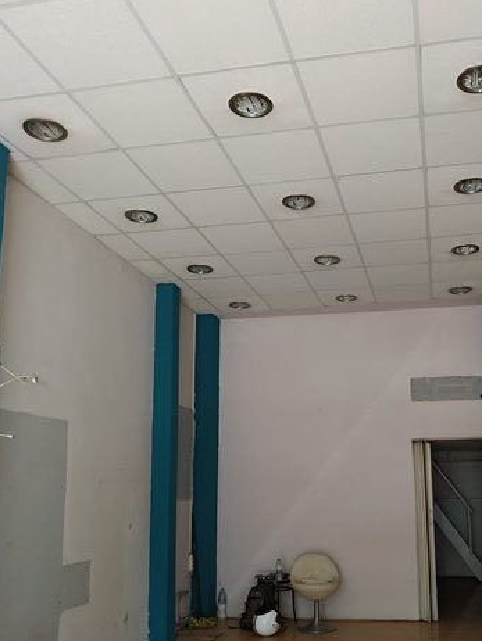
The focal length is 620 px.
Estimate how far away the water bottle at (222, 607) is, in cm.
671.1
